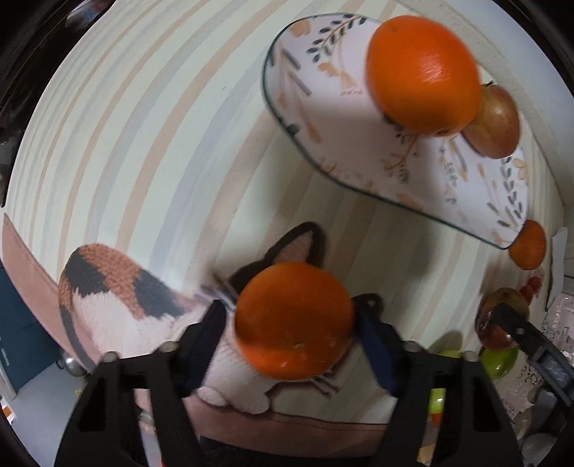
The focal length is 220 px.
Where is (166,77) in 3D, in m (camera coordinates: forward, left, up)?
(0.116, 0.096, 0.130)

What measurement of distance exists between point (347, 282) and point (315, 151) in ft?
0.28

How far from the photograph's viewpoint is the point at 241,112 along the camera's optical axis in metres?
0.12

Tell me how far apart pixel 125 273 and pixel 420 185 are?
21.9 cm

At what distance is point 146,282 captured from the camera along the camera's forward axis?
0.13 meters

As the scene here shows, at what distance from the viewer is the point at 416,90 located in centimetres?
7.8

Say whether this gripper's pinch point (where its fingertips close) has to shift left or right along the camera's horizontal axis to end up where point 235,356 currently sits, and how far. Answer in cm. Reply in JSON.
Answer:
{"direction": "left", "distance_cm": 3.7}

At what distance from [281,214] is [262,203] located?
0.01m

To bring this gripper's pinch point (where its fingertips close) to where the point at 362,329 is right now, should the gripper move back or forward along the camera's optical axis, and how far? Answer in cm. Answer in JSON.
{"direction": "back", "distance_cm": 3.3}

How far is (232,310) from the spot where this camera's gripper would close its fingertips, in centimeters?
3.8

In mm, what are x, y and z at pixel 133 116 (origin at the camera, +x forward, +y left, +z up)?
(117, 120, 98)

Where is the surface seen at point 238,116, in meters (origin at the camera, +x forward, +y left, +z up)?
(0.125, 0.033, 0.084)

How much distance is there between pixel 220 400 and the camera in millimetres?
141

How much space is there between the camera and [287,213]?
5.25 inches

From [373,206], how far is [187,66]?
0.585 feet

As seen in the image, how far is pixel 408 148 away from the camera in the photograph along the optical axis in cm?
12.8

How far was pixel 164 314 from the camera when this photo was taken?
5.20 inches

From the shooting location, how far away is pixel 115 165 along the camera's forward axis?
120mm

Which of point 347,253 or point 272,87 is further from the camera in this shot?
point 347,253

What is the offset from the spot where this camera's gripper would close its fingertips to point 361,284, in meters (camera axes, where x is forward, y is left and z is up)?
(0.011, -0.050, 0.007)

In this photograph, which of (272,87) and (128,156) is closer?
(272,87)

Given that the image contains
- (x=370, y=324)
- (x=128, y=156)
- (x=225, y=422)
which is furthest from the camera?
(x=225, y=422)

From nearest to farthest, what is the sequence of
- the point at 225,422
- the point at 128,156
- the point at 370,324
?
the point at 370,324 < the point at 128,156 < the point at 225,422

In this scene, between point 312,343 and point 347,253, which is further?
point 347,253

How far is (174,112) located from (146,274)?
0.12 meters

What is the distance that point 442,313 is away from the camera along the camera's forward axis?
0.15 m

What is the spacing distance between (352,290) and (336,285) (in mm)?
41
